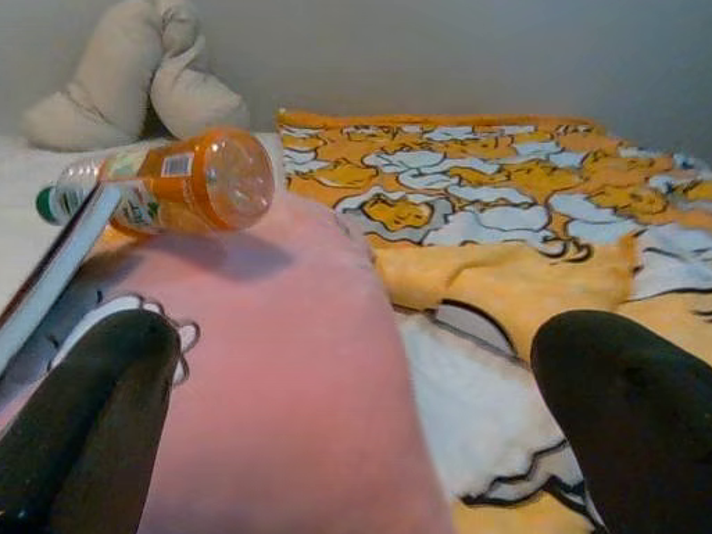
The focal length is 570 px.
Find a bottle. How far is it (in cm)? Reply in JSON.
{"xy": [207, 181], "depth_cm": 28.1}
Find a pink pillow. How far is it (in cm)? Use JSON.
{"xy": [293, 475], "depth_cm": 23.9}
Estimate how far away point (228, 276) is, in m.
0.314
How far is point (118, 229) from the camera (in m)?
0.341
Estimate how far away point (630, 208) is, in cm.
76.1
